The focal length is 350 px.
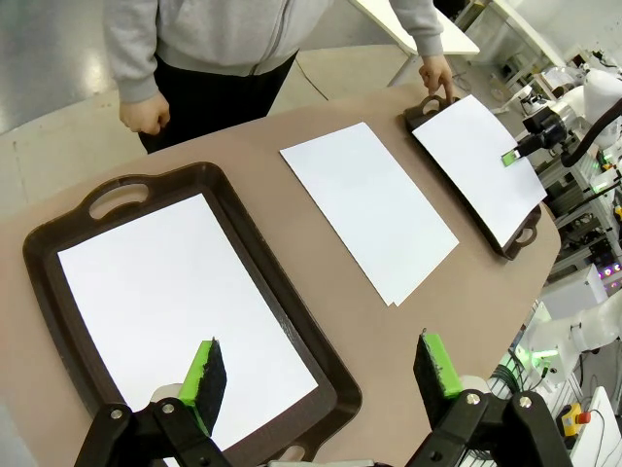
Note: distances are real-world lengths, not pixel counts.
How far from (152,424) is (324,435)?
34.8 cm

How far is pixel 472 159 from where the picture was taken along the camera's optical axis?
67.5 centimetres

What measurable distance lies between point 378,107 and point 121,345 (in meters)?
0.648

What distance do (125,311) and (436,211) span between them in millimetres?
550

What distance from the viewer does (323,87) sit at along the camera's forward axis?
2.088 m

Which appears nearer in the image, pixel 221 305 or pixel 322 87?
pixel 221 305

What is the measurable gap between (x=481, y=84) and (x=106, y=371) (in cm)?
379.8

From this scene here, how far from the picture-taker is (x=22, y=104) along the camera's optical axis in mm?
1243

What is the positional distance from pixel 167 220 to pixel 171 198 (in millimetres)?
32

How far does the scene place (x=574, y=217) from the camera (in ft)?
5.664

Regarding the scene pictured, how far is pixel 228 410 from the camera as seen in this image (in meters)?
0.363

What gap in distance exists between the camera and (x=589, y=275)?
1539mm

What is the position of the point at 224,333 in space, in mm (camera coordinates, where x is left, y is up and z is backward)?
(100, -116, -399)

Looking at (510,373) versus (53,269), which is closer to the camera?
(53,269)

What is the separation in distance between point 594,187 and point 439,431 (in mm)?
2262

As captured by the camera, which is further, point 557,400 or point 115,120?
point 115,120

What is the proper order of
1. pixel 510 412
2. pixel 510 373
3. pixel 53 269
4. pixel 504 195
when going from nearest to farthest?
pixel 510 412, pixel 53 269, pixel 504 195, pixel 510 373

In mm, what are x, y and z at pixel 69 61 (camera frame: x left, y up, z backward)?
(1331, 963, -1449)

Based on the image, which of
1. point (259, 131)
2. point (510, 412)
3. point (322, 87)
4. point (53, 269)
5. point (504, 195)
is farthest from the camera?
point (322, 87)

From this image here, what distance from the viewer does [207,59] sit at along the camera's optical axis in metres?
0.515

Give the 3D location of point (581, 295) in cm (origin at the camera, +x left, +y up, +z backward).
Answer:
(-157.5, -34.6, -157.0)

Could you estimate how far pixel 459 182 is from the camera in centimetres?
65.9

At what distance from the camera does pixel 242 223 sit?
0.455 meters
